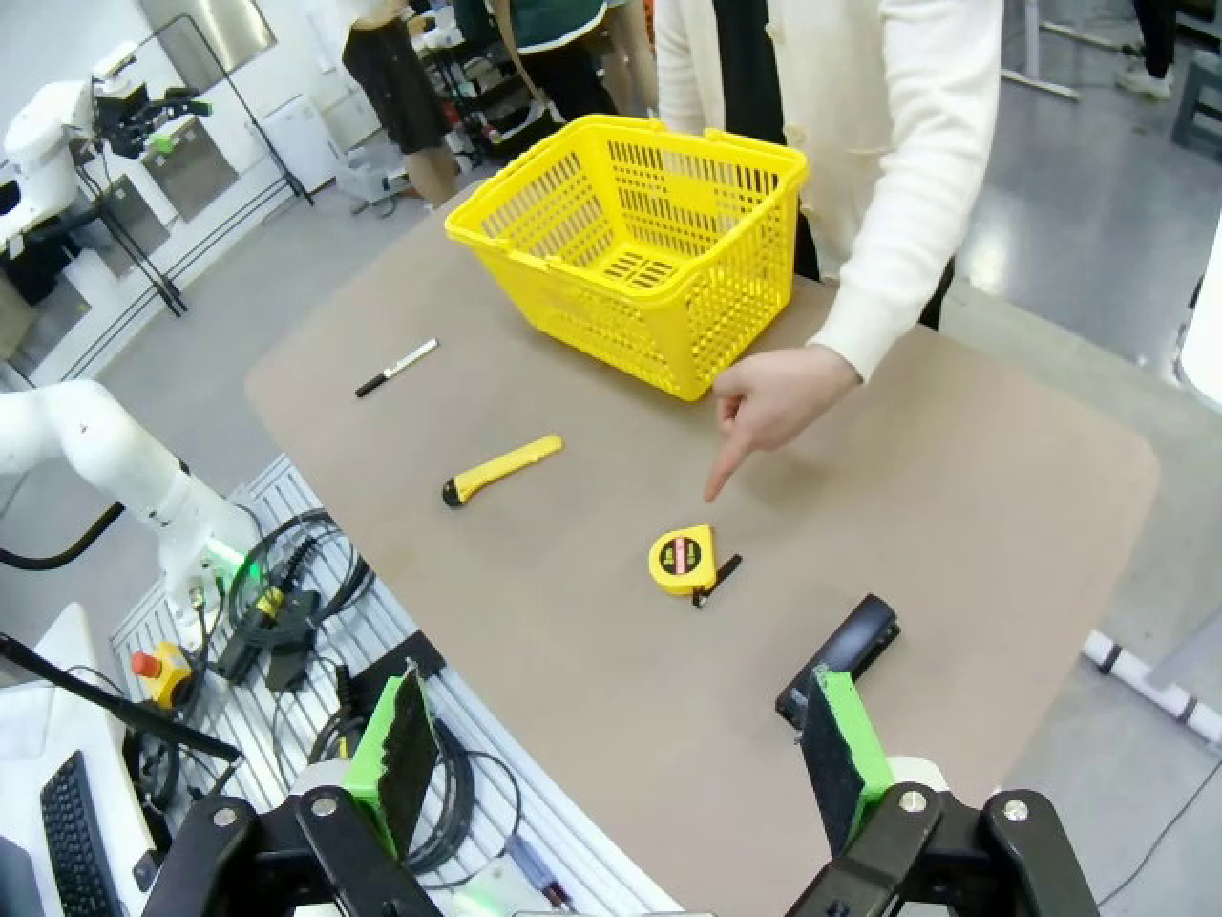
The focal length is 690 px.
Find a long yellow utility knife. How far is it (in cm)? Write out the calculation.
Pixel: (461, 488)
Edges: (443, 499), (555, 436)
Span in pixels = √((555 − 443)² + (499 − 436)²) = 129 px
Physical span ≈ 14.0 cm
Distance = focal length × physical span / span in pixels = 690 × 14.0 / 129 = 74.9 cm
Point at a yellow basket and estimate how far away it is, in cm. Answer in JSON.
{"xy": [638, 239], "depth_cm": 90.4}
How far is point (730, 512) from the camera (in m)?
0.644
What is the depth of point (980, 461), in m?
0.590
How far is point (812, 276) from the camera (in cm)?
86.5
